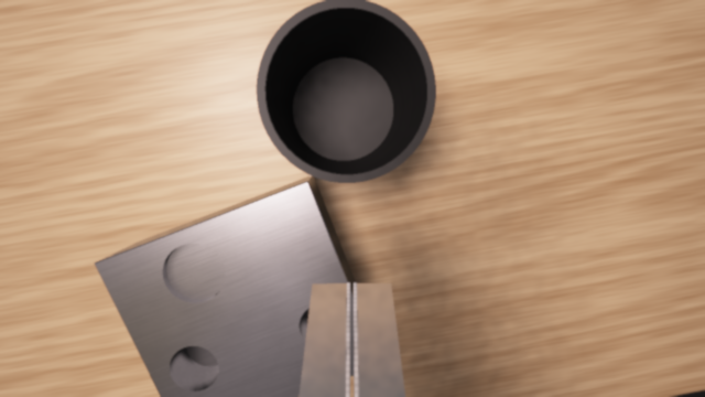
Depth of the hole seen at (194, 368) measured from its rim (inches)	1 inch
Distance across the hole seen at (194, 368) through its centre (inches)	1 inch
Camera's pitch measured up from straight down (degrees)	8 deg
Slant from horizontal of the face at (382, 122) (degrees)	0 deg
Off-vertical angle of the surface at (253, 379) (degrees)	90 deg
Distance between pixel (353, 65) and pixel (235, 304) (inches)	6 inches
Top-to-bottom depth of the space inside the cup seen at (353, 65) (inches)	3 inches
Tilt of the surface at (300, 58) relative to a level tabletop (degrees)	87 deg
